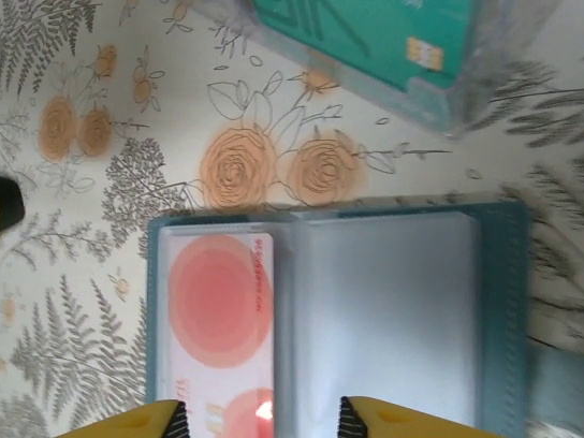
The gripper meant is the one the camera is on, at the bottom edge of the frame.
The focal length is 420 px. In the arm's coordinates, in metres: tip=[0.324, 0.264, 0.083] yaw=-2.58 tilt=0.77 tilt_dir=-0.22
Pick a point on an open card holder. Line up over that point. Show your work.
Open card holder: at (391, 322)
Spot straight below the gripper: (357, 372)
Offset right in the image ~ 0.012 m
Offset up in the image ~ 0.017 m
Image right, in the arm's axes = (cos(yaw), sin(yaw)) = (cos(-2.58), sin(-2.58)) = (-0.846, -0.533)
Image up, in the arm's axes = (-sin(yaw), cos(yaw)) = (0.533, -0.846)
Move = offset right * image right + offset up * image up = 0.012 * (-0.846, -0.533) + 0.017 * (0.533, -0.846) = (-0.001, -0.021) m
Target = tip + move = (0.324, 0.264) + (-0.001, -0.021) = (0.323, 0.243) m
Length of the move = sqrt((-0.001)**2 + (-0.021)**2) = 0.021 m
Lined up to begin with (within 0.02 m)? 0.021 >= 0.02, so no
